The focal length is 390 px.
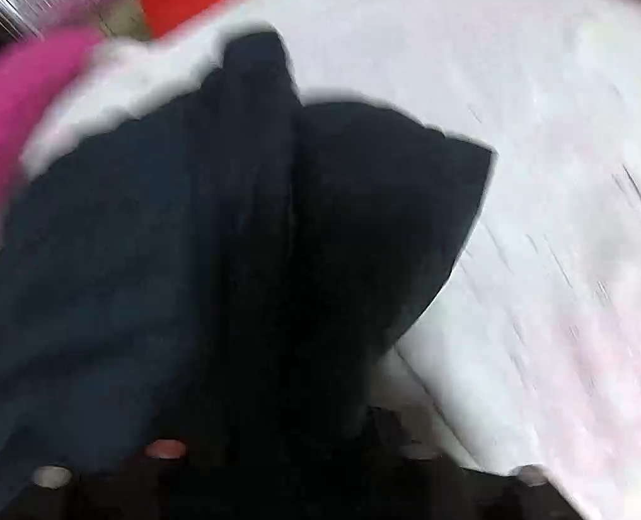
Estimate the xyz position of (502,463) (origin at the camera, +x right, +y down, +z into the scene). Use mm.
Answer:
(66, 71, 112)

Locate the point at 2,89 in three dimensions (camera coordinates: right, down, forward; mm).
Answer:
(-460, -259, 384)

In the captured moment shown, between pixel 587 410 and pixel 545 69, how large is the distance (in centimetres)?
19.1

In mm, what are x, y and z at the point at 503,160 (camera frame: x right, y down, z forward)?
(90, -48, 169)

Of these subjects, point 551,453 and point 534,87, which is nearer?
point 551,453

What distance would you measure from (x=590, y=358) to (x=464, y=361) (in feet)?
0.166

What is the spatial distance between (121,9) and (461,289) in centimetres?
97.0

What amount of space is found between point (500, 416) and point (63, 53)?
0.645m

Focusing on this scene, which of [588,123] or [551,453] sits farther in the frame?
[588,123]

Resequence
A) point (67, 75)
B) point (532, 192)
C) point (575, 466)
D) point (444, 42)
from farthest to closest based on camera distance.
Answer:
point (67, 75)
point (444, 42)
point (532, 192)
point (575, 466)

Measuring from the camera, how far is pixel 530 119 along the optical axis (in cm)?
17.5

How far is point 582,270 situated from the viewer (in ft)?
0.429

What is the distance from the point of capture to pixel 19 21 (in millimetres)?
597

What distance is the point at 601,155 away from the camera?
0.489 feet

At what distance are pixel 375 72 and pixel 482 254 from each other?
15.2 cm

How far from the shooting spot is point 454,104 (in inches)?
7.81

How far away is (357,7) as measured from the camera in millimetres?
303

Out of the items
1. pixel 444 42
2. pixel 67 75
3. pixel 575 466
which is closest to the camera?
pixel 575 466

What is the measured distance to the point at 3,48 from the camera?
62.5 centimetres

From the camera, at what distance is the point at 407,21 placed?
261mm

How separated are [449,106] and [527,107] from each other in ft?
0.150

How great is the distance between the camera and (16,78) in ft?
1.283

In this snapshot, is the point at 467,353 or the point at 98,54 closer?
the point at 467,353
